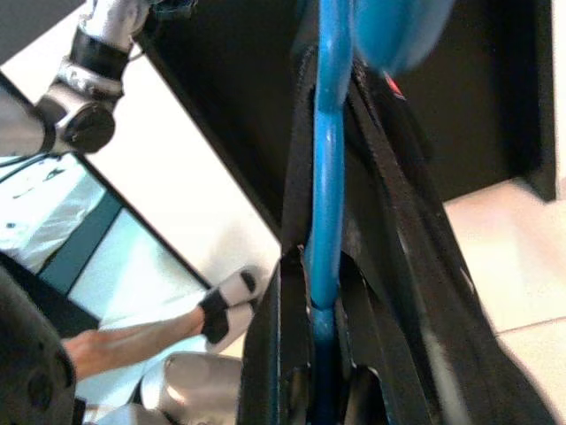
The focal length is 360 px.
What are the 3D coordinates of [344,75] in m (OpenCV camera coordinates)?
(0.012, -0.025, 0.068)

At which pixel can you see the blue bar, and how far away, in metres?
[325,195], 0.069 metres

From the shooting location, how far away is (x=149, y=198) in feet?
3.347

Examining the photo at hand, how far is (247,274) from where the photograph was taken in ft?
3.890

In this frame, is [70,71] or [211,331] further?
[211,331]

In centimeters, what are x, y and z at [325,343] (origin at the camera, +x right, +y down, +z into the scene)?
(0.8, 2.7, 7.0)

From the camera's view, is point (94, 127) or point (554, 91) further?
point (554, 91)

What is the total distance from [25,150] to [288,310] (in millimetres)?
402

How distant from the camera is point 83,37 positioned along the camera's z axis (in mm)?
374

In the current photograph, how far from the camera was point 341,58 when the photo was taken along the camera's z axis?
66 mm

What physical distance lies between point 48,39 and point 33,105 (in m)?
0.586

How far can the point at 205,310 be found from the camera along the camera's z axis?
1103 millimetres

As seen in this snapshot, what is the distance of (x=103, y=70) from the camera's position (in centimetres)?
38.9

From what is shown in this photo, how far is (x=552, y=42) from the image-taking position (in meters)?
0.782

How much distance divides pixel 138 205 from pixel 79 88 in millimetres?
685

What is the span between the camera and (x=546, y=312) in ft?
2.676

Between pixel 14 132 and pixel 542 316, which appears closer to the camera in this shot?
pixel 14 132

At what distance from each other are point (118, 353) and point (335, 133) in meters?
1.036
